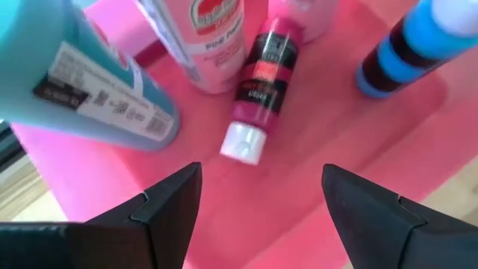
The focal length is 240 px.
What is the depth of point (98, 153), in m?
0.168
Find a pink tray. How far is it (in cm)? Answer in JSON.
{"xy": [402, 138], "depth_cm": 17.5}
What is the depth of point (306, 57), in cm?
19.1
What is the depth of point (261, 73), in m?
0.155
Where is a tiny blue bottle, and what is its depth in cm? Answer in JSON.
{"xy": [78, 90], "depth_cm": 8.1}
